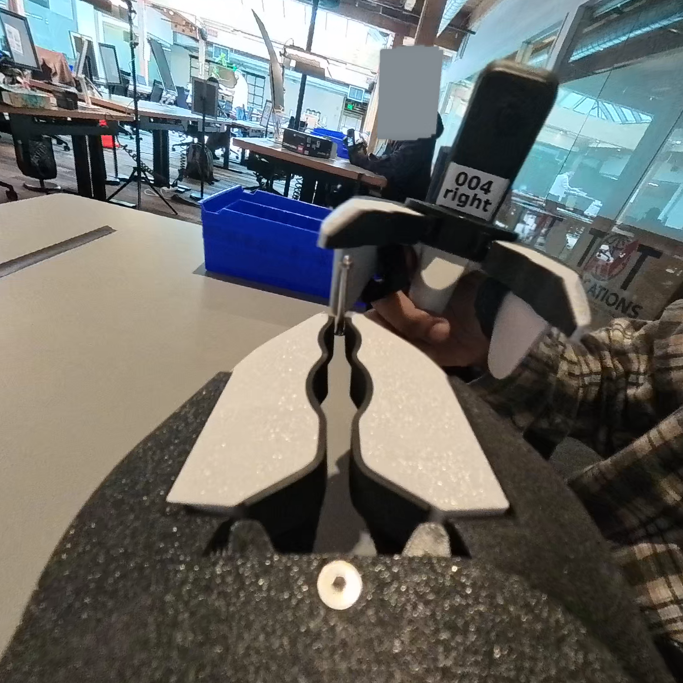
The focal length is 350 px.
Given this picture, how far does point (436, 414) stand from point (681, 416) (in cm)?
31.8

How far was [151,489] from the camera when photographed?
6.6 centimetres

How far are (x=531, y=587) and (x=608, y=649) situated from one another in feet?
0.034

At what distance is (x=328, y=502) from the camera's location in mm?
256

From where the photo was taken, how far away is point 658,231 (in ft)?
6.739

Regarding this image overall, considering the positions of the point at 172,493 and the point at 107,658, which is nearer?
the point at 107,658

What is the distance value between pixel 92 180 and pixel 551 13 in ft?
15.451

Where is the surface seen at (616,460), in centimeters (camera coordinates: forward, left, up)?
(31.0, -24.5, -10.7)

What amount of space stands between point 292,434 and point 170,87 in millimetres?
5151

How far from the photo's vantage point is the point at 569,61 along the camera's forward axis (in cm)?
325.9

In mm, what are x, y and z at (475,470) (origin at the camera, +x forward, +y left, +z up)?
(70, -27, -26)

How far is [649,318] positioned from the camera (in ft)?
6.785

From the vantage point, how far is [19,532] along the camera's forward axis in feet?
0.639

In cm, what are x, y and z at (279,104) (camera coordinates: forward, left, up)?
(205.6, 36.1, 138.1)

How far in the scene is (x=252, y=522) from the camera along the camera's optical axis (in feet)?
0.196

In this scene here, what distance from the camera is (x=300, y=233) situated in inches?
20.04

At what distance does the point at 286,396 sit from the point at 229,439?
0.018m

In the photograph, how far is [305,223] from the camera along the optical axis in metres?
0.688

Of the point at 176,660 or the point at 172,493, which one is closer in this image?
the point at 176,660

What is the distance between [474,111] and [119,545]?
0.250 metres
